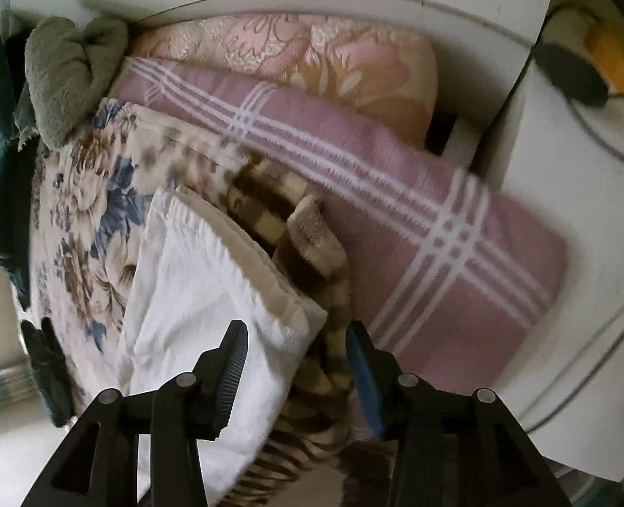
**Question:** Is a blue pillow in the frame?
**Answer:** nope

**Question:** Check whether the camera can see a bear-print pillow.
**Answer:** nope

**Question:** How far from the camera would you say the point at x=339, y=96 is? Reply in plain English.
**Answer:** Looking through the camera, the point at x=339, y=96 is about 0.177 metres away.

**Question:** At which pixel can you see the pink floral pillow, and how far away, in m?
**Answer:** x=323, y=50, 0.176 metres

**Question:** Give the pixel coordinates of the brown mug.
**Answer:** There isn't a brown mug in this view.

**Question:** Point to a purple plaid pillow, then give the depth in m.
**Answer:** x=408, y=204, 0.138 metres

